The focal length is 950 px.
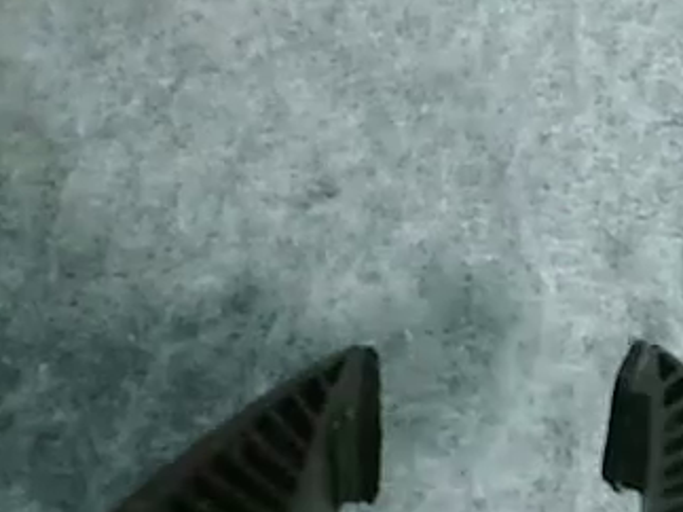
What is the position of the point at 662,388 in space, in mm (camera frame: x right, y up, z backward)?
(39, -16, -114)

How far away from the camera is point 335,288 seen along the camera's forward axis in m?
0.150

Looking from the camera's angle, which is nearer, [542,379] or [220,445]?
[220,445]

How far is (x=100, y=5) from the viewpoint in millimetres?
158

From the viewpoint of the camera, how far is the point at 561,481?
0.475 ft

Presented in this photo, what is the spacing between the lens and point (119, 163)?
0.500 feet

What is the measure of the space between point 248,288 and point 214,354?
0.011m

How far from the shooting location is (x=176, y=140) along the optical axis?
15.4 cm

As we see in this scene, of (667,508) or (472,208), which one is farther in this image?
(472,208)

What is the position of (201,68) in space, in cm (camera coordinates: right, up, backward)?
(-2.2, 3.0, -15.6)

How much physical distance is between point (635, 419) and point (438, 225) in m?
0.050

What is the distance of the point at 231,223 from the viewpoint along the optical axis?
151mm

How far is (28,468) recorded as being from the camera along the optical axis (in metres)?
0.143

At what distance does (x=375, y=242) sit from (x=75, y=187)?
4.7 cm

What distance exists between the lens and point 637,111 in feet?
0.516

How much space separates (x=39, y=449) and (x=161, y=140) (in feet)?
0.160

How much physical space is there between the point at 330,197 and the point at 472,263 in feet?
0.082

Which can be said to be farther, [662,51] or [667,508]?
[662,51]

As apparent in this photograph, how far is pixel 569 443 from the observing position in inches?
5.75

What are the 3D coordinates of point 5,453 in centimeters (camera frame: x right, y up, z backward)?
(-4.7, -2.8, -14.4)

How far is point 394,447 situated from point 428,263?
2.9 cm
